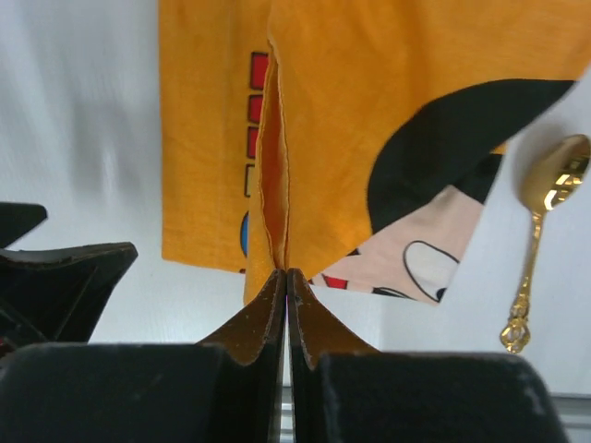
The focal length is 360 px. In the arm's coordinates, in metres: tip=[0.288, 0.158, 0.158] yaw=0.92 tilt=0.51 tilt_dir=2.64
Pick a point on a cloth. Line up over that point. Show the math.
Cloth: pixel (394, 101)
Going straight down, the gripper lands at: (303, 187)
Offset right in the picture ≈ 0.062 m
Offset up in the picture ≈ 0.064 m
Picture right, in the arm's axes = (cos(yaw), sin(yaw)) = (cos(0.92), sin(0.92)) = (0.606, 0.796)
Picture up, in the arm's axes = (-sin(yaw), cos(yaw)) = (-0.796, 0.606)
Move = offset right × picture right + offset up × picture up = 0.062 × (0.606, 0.796) + 0.064 × (-0.796, 0.606) = (-0.013, 0.088) m
New position = tip + move = (0.288, 0.158) + (-0.013, 0.088) = (0.275, 0.246) m
Length of the move = √((-0.013)² + 0.088²) = 0.089 m
Lined up already (within 0.02 m)? 0.089 ≥ 0.02, so no
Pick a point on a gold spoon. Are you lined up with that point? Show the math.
Gold spoon: pixel (555, 175)
Going straight down, the gripper lands at: (303, 187)
Offset right in the picture ≈ 0.176 m
Offset up in the picture ≈ 0.017 m
Picture right, in the arm's axes = (cos(yaw), sin(yaw)) = (cos(0.92), sin(0.92)) = (0.606, 0.796)
Picture up, in the arm's axes = (-sin(yaw), cos(yaw)) = (-0.796, 0.606)
Move = offset right × picture right + offset up × picture up = 0.176 × (0.606, 0.796) + 0.017 × (-0.796, 0.606) = (0.093, 0.150) m
New position = tip + move = (0.288, 0.158) + (0.093, 0.150) = (0.381, 0.308) m
Length of the move = √(0.093² + 0.150²) = 0.176 m
Lined up (within 0.02 m)? 0.176 ≥ 0.02, so no
